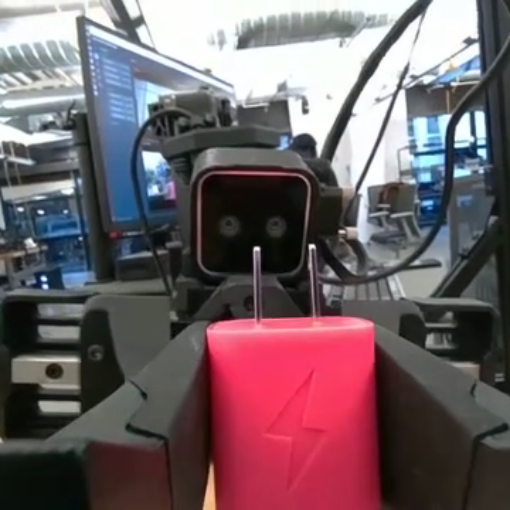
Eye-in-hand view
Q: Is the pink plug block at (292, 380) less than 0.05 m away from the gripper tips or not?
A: yes
